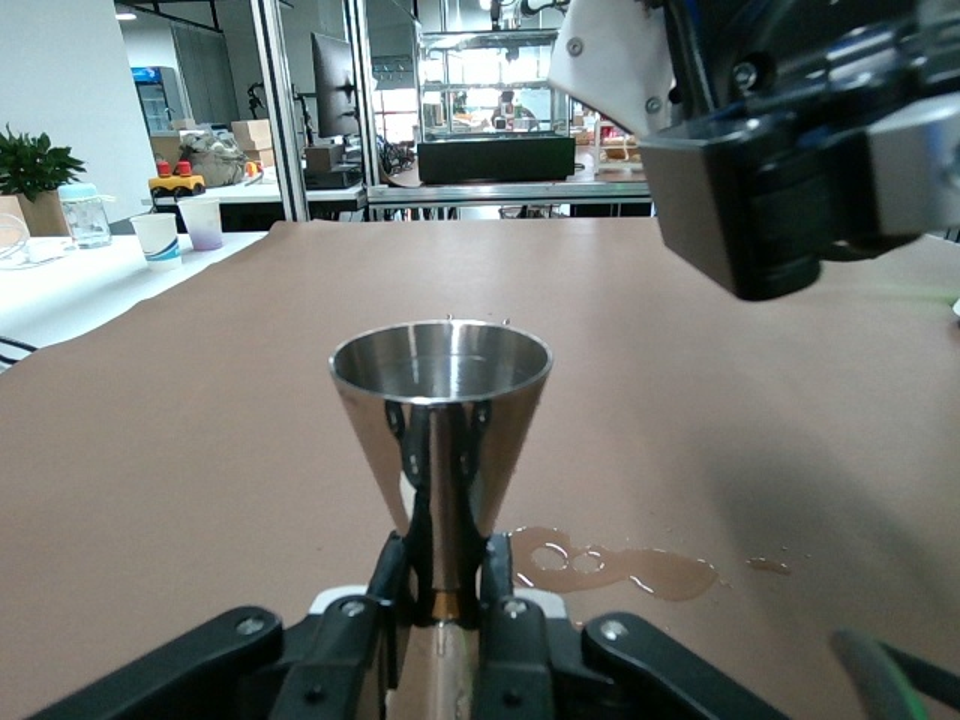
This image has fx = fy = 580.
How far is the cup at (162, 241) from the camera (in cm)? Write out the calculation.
True size ≈ 5.4 cm
Opposite edges: (142, 244), (177, 239)
Size in pixels = sqrt((177 - 142)^2 + (244 - 239)^2) = 35 px
Depth = focal length * true size / size in pixels = 580 * 5.4 / 35 = 89.5 cm
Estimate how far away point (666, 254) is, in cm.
90.1
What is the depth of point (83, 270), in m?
0.95
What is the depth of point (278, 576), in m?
0.30
